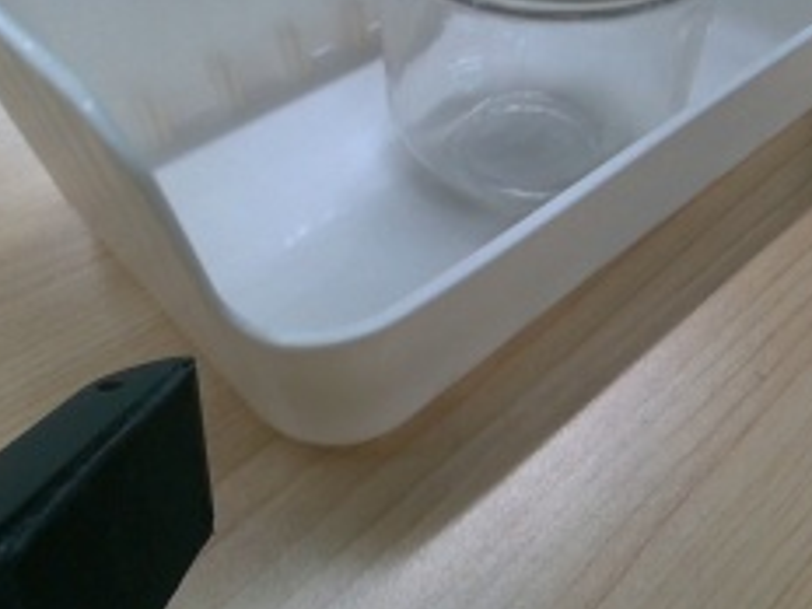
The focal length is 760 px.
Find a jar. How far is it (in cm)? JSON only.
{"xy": [537, 82], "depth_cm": 16.2}
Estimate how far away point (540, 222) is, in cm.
13.9
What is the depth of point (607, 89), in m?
0.165
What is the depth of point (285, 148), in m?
0.227
